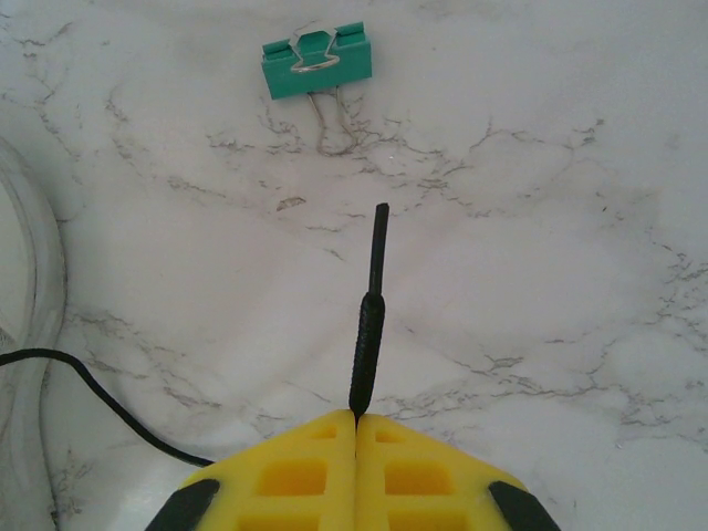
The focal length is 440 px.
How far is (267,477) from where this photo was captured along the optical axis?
0.071 meters

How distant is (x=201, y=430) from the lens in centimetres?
21.5

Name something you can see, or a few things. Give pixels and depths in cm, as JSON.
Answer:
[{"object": "green binder clip", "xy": [319, 61], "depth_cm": 20.1}]

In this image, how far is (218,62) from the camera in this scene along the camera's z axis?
21.9 centimetres

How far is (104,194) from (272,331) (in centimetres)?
11.0

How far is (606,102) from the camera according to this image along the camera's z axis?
0.213 m

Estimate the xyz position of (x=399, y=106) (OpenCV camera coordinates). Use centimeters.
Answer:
(2.3, -8.1, 21.6)

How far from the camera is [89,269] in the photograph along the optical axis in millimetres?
218

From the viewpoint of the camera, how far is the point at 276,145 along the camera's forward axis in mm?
217

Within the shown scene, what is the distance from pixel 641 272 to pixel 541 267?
49 mm

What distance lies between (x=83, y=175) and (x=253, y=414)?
14.9 cm

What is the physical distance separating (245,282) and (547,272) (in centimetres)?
14.8

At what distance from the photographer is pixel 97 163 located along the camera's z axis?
0.220m

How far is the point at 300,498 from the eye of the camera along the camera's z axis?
0.060 m

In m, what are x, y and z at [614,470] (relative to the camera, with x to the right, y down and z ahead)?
(0.126, 0.097, 0.208)
